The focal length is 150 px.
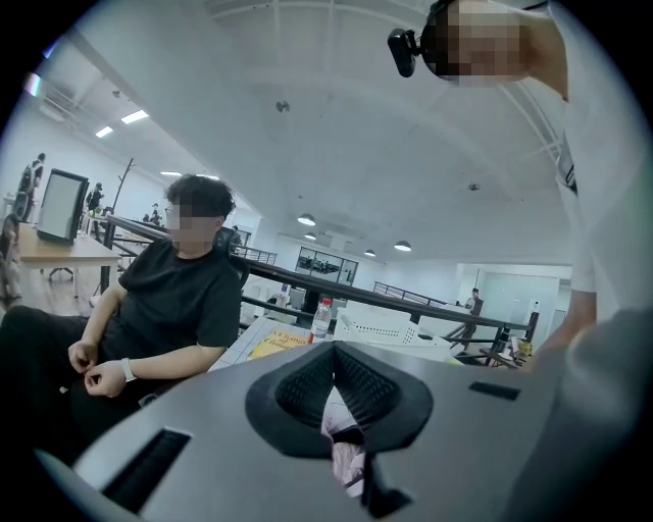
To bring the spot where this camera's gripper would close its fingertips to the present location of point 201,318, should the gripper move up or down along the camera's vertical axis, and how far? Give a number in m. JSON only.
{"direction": "down", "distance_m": 0.128}

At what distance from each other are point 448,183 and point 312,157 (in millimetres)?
3056

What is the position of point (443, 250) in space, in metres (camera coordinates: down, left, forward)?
(-0.338, -3.401, 3.938)

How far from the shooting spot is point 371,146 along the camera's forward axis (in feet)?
8.08

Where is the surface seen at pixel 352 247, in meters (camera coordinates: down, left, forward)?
(-0.648, -1.079, 6.815)

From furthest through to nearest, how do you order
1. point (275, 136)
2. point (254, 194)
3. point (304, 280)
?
1. point (254, 194)
2. point (275, 136)
3. point (304, 280)

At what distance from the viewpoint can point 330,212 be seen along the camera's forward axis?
5644 mm

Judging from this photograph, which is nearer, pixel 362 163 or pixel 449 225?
pixel 362 163

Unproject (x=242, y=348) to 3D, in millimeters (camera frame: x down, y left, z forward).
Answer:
(285, 282, 427)

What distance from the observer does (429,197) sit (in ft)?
10.63

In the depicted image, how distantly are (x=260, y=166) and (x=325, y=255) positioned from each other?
4.51m

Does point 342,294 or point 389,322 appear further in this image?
point 342,294

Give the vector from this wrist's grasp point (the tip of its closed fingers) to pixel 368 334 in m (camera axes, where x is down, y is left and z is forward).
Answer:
(0.244, -0.155, 0.468)

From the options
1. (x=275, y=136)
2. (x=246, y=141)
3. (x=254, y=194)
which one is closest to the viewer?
(x=246, y=141)

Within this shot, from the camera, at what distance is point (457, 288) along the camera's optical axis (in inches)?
144.21

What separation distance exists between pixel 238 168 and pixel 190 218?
9.930ft

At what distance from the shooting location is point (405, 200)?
3697 mm

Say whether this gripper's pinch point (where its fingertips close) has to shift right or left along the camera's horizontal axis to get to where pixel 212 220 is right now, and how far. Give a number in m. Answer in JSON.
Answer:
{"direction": "left", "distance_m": 0.416}

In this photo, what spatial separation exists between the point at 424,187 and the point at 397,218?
169.8 centimetres

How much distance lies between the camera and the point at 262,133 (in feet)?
7.66

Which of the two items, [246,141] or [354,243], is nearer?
[246,141]

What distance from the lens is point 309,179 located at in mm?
4013

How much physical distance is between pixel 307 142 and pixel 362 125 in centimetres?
121.8

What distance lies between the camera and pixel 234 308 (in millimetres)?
491

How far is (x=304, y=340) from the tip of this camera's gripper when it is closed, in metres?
0.54

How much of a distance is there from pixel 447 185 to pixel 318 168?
3.01 meters

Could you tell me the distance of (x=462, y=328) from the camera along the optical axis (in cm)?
258.2
